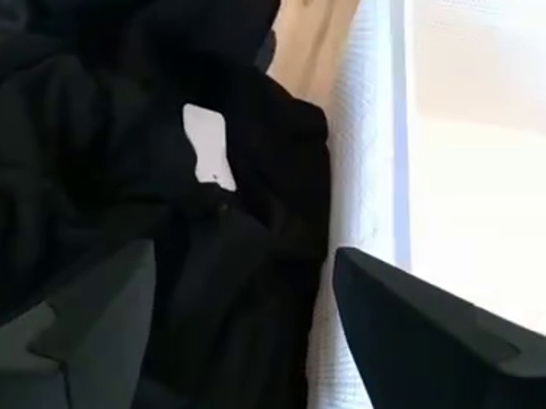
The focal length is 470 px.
Checking: how far is pixel (109,170) from my camera right now?
20.8 centimetres
Pixel (481,396) — depth?
6.6 centimetres
Work out how far pixel (112,389) is from the camera's viewpoint.
8.1 centimetres
Estimate the distance from the camera to pixel (420,283).
9.1 centimetres
